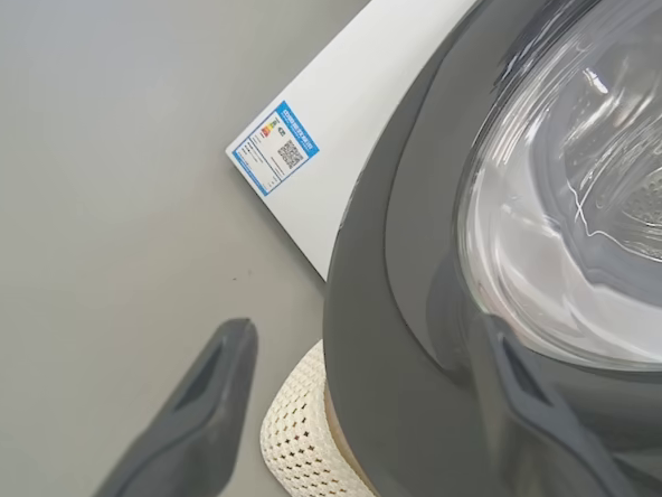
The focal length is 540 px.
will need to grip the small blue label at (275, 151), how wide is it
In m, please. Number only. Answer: 0.067
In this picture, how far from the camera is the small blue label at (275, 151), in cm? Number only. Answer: 62.7
